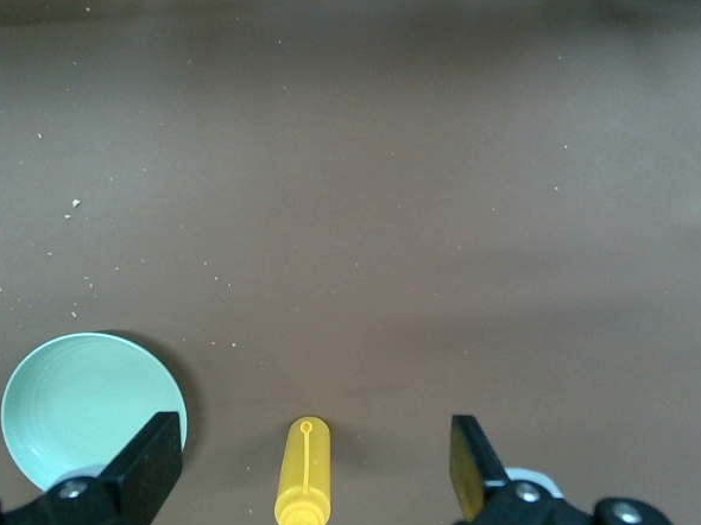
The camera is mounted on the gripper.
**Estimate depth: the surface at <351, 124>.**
As far as I can tell, the surface at <351, 124> is 48.6 cm from the camera.

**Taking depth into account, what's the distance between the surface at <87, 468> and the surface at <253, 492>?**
The estimated distance from the surface at <253, 492> to the surface at <87, 468> is 18.7 cm.

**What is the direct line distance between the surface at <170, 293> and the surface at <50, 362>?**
Going straight from the surface at <170, 293> to the surface at <50, 362> covers 14.9 cm.

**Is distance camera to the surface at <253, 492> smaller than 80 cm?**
Yep.

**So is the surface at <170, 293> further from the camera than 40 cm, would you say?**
Yep.

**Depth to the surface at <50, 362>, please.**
From the viewpoint of this photo, the surface at <50, 362> is 49.8 cm away.

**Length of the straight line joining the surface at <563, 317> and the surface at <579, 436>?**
The distance from the surface at <563, 317> to the surface at <579, 436> is 14.5 cm.

